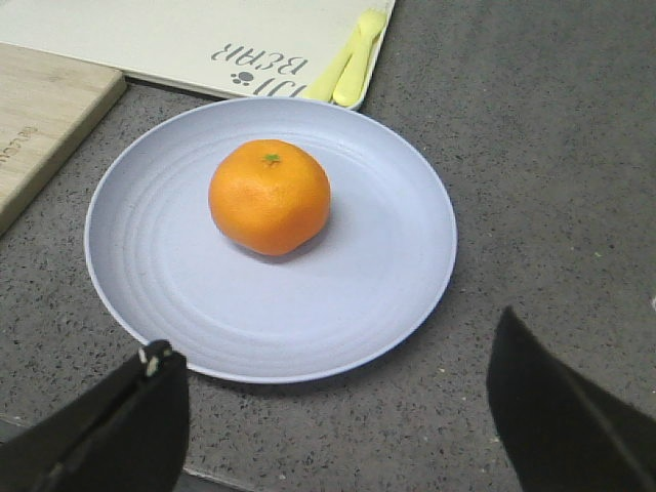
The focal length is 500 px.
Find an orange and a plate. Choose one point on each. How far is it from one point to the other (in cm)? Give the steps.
Orange: at (270, 196), depth: about 28.9 cm
Plate: at (183, 278), depth: about 31.3 cm
Offset in the image plane: about 7.4 cm
Depth offset = 31.3 - 28.9 = 2.4 cm
Total distance = sqrt(offset in the image plane^2 + depth offset^2) = sqrt(7.4^2 + 2.4^2) = 7.8 cm
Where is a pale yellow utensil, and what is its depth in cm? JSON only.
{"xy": [352, 65], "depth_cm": 45.5}
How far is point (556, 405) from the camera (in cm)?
8.5
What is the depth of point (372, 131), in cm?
37.1
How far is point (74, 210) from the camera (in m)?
0.345
